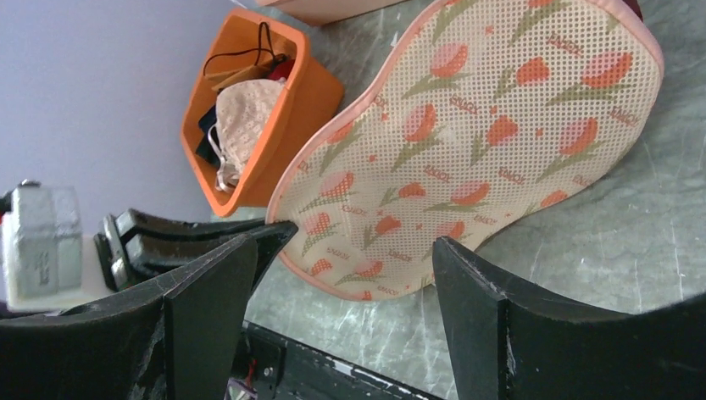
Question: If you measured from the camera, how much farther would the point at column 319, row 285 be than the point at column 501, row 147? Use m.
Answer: The offset in depth of the point at column 319, row 285 relative to the point at column 501, row 147 is 0.079 m.

